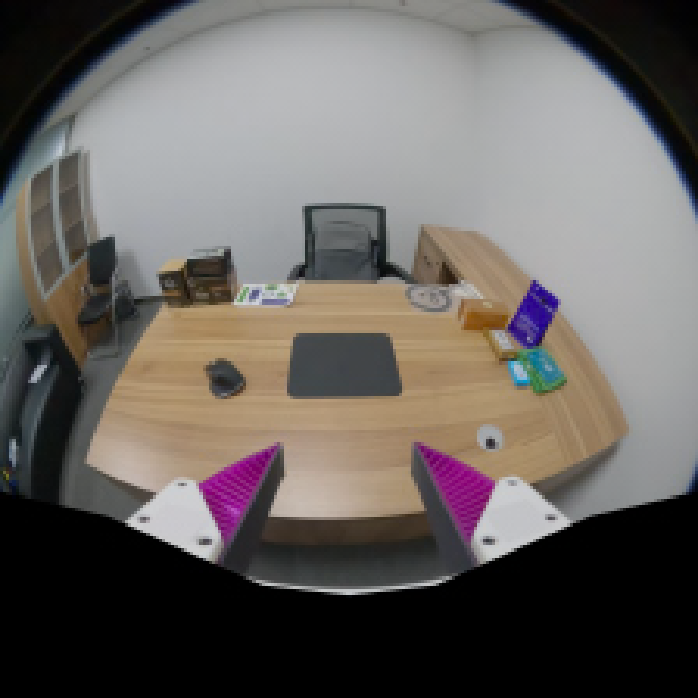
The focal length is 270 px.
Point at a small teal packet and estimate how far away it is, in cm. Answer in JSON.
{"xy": [521, 372], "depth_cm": 63.3}
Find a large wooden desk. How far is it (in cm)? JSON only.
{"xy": [188, 437], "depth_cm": 47.1}
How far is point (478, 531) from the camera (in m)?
0.068
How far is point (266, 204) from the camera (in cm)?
168.6
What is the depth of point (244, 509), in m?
0.088
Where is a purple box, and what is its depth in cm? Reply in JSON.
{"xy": [537, 310], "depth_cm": 68.3}
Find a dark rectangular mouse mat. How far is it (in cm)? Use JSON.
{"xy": [341, 366], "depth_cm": 64.5}
